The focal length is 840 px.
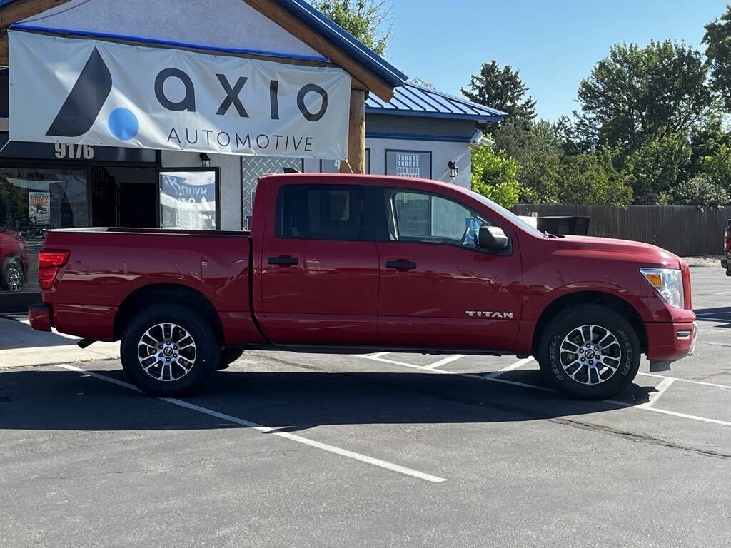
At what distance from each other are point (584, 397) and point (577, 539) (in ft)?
11.1

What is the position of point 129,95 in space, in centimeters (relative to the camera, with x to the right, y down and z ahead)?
(-314, -237, 1112)

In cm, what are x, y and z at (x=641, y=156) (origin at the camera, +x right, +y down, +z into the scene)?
(1774, -755, 5372)

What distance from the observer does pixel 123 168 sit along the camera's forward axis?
14.5m

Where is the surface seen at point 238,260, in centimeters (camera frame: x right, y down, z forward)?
(-116, -13, 762)

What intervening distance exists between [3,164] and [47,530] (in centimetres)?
1010

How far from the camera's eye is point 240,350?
891 cm

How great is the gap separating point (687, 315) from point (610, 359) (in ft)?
2.68

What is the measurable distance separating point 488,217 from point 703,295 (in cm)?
1243

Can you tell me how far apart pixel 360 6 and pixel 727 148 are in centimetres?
2618

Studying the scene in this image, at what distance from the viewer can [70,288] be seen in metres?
7.73

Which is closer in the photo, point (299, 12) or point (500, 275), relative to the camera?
point (500, 275)

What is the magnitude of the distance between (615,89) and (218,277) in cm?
5967

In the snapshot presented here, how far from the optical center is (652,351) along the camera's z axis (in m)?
7.49

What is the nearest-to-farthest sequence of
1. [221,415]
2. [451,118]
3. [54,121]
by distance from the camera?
[221,415] → [54,121] → [451,118]

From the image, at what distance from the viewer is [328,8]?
113ft

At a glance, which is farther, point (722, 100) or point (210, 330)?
point (722, 100)

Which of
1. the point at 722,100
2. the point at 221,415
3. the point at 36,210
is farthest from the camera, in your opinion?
the point at 722,100

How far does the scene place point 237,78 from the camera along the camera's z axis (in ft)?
38.7

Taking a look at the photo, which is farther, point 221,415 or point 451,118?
point 451,118

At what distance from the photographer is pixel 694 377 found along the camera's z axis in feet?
29.1

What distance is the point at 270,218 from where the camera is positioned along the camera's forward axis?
7.74 metres

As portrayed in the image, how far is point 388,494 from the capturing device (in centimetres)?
503
